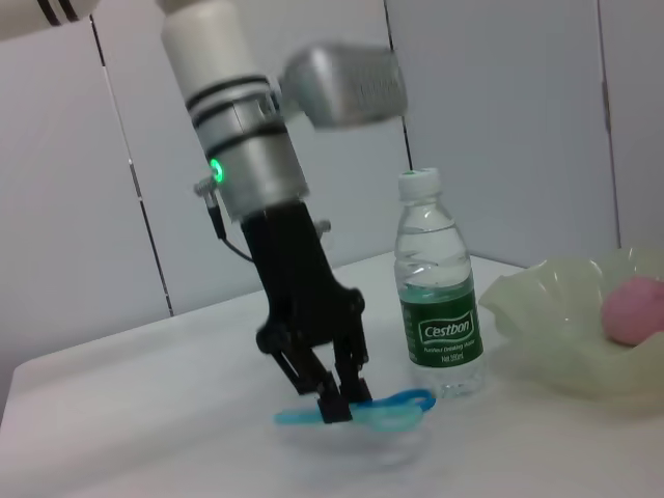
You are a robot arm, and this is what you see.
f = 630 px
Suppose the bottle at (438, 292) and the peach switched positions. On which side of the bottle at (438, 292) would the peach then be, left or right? Left.
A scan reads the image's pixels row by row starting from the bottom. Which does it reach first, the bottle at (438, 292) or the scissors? The scissors.
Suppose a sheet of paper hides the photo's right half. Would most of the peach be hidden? Yes.
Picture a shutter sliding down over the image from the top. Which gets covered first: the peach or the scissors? The peach.
